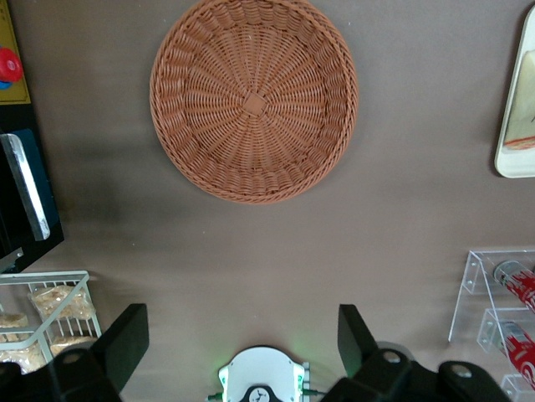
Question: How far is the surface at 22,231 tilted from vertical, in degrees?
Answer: Around 0 deg.

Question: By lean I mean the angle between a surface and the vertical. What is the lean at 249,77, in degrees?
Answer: Around 89 deg.

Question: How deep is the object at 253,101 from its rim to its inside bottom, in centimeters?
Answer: Around 4.6 cm.

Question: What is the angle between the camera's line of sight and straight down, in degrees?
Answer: Around 21 deg.

